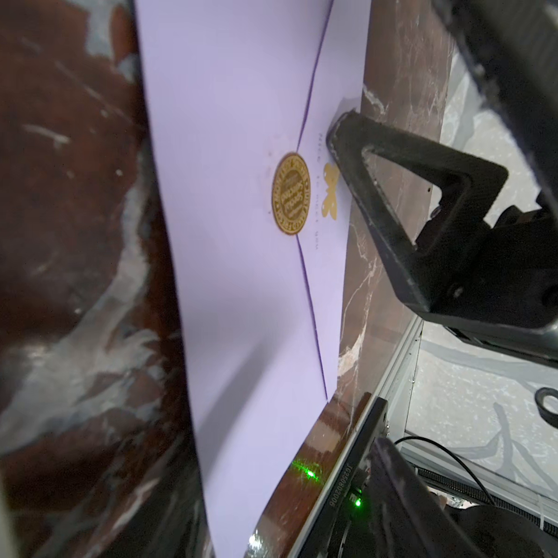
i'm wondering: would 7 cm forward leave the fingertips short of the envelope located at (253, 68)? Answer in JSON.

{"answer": false}

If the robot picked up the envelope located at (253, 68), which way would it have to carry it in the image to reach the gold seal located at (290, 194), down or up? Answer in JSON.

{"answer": "down"}

